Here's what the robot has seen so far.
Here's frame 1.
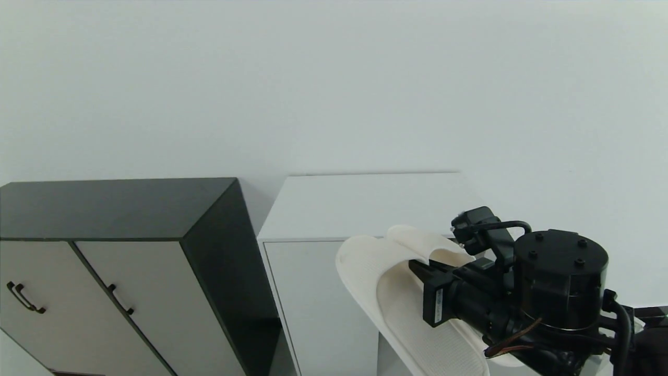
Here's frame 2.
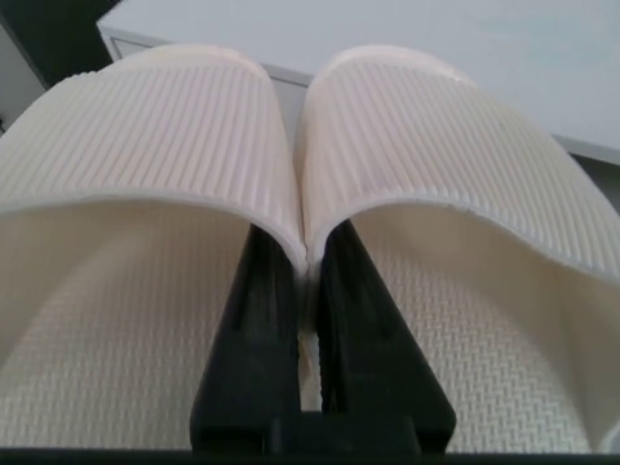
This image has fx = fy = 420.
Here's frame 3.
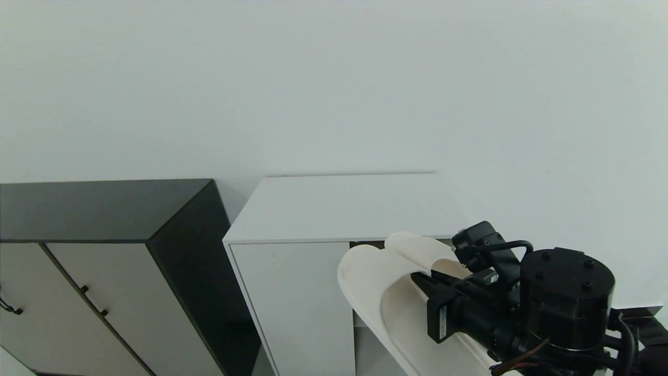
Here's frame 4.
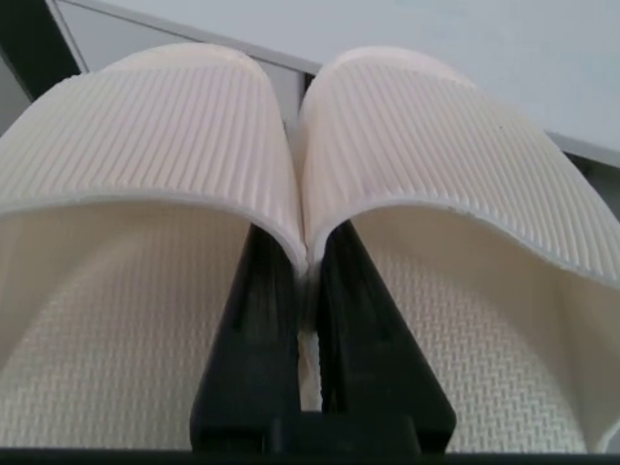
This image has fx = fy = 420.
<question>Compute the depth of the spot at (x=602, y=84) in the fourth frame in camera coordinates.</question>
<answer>12.2 inches</answer>
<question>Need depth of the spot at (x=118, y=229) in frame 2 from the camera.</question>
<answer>5.7 inches</answer>
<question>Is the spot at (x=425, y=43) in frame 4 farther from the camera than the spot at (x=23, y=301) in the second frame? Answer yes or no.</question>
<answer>yes</answer>
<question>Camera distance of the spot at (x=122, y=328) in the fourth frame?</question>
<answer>5.2 inches</answer>
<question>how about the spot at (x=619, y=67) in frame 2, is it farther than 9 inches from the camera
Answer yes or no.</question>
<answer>yes</answer>
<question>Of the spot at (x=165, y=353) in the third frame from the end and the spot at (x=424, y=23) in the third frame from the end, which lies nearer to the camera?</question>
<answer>the spot at (x=165, y=353) in the third frame from the end</answer>
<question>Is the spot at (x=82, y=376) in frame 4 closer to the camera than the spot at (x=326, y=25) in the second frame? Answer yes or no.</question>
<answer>yes</answer>
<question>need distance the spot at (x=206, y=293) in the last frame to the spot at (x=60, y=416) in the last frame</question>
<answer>2.2 inches</answer>
